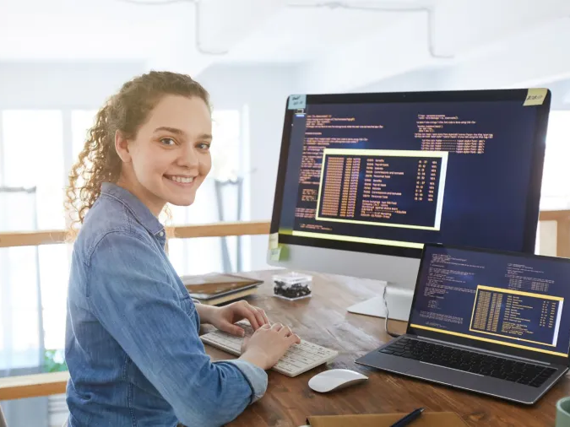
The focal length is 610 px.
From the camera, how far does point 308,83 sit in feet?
24.1

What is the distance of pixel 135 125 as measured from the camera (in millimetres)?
1046

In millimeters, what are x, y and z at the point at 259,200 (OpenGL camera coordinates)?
(-331, 170, -7912)

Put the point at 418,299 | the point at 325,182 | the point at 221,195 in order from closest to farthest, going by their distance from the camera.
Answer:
the point at 418,299, the point at 325,182, the point at 221,195

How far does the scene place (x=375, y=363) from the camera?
1056 millimetres

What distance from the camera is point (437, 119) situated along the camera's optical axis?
1343 millimetres

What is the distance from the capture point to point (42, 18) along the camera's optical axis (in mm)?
4885

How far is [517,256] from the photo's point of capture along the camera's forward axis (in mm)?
1101

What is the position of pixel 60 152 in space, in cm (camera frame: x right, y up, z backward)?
(-263, 72, -700)

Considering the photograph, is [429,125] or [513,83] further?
[513,83]

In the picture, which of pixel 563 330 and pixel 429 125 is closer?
pixel 563 330

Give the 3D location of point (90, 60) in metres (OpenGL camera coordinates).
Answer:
(-2.21, 1.75, -6.84)

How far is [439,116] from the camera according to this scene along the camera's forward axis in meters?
1.34

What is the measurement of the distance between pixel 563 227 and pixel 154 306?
2115 millimetres

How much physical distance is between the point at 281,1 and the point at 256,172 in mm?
3979

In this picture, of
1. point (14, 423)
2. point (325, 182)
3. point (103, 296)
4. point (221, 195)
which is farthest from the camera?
point (221, 195)

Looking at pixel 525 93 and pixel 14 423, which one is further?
pixel 14 423

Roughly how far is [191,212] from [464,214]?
6518 mm

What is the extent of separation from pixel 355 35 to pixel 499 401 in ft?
17.3

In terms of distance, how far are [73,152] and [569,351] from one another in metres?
6.78

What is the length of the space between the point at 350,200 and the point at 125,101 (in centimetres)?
59

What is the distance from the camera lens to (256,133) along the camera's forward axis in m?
7.71

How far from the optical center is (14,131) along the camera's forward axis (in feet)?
22.4
